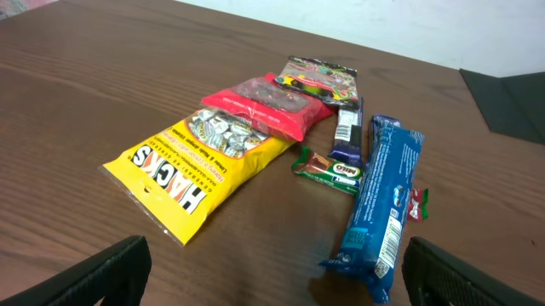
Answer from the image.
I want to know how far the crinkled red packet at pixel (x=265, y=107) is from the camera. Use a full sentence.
The distance between the lens and the crinkled red packet at pixel (x=265, y=107) is 10.9 inches.
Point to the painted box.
I don't see the painted box anywhere in the frame.
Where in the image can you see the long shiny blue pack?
(x=384, y=204)
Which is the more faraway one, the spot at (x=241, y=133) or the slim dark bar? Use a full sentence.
Of the pair the spot at (x=241, y=133) and the slim dark bar, the one farther out is the slim dark bar.
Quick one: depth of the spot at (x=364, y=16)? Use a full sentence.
The distance from the camera to the spot at (x=364, y=16) comes out to 21.7 inches.
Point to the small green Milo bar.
(x=328, y=170)
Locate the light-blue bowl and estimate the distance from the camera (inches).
I can't tell, because I don't see any light-blue bowl.
